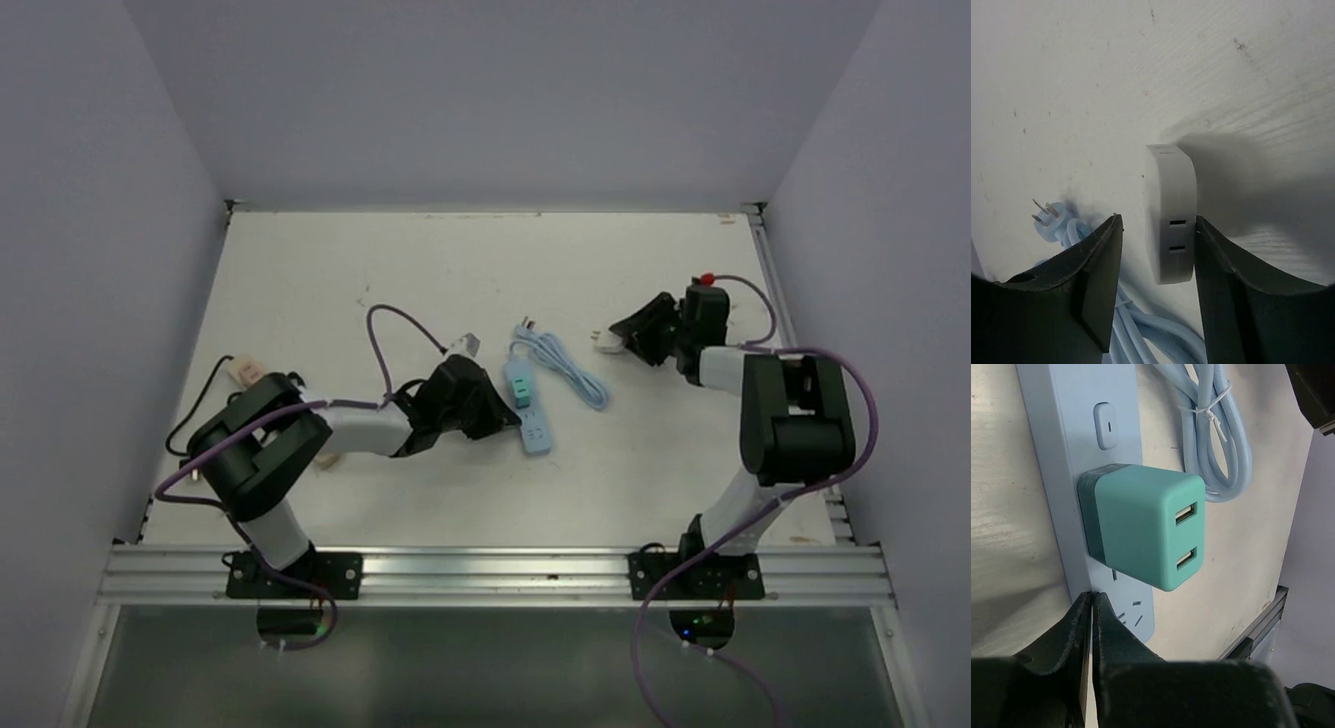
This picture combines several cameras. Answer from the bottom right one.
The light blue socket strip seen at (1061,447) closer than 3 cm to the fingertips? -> no
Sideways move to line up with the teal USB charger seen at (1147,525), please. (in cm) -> Just about 2.1 cm right.
